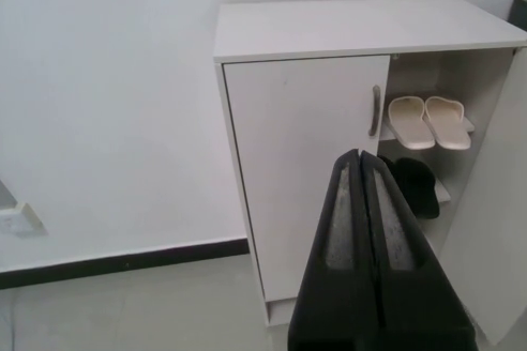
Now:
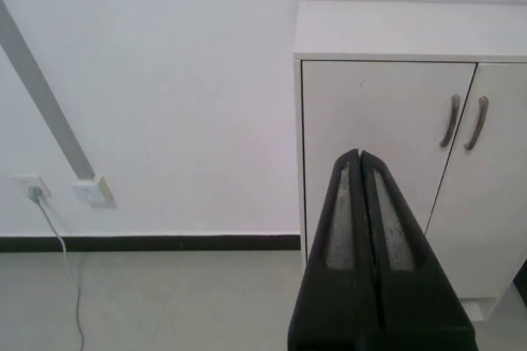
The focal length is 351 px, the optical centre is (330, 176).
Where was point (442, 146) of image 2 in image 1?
[371, 135]
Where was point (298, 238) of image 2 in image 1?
[246, 241]
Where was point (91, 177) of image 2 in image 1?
[13, 204]
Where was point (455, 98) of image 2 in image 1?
[376, 89]
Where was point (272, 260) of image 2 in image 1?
[226, 267]
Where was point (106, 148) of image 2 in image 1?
[27, 171]
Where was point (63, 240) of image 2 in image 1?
out of view
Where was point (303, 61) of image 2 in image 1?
[224, 64]
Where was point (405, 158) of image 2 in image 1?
[338, 150]
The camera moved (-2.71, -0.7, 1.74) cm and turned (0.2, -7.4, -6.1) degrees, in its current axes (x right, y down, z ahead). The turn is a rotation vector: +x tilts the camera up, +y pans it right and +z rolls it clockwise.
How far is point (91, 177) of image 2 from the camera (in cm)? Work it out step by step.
Same point in image 1: (13, 204)
Lens distortion: small
Without the rotation = (13, 204) rotated by (-0.2, 7.4, 6.1) degrees = (86, 174)
Disparity in x = 86 − 91 = -5 px, too small to triangulate
Depth ≈ 88.7 cm
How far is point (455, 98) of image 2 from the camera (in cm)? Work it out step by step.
Same point in image 1: (376, 89)
Lens distortion: small
Without the rotation = (376, 89) rotated by (-0.2, 7.4, 6.1) degrees = (432, 96)
Disparity in x = 432 − 455 = -23 px
Pixels from centre = 432 − 330 = 102 px
Depth = (focal length × move right − pixels from centre × move ahead) ÷ disparity = (351 × (-2.71) − 102 × 1.74) ÷ (-23) = (-951.21 − 177.48) ÷ (-23) = -1128.69 ÷ (-23) = 49.1 cm
